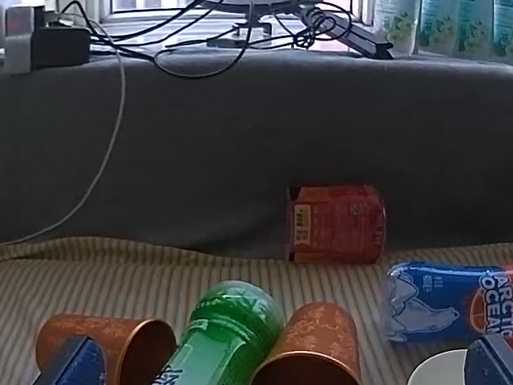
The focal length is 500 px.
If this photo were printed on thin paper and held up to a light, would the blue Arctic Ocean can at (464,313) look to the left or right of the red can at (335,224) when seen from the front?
Right
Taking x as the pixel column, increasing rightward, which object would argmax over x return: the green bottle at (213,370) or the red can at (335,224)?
The red can
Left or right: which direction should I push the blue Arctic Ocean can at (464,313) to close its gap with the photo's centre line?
Left
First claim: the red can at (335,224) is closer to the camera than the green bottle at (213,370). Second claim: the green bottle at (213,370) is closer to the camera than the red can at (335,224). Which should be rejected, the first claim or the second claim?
The first claim
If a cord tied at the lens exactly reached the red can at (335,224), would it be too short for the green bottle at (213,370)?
No
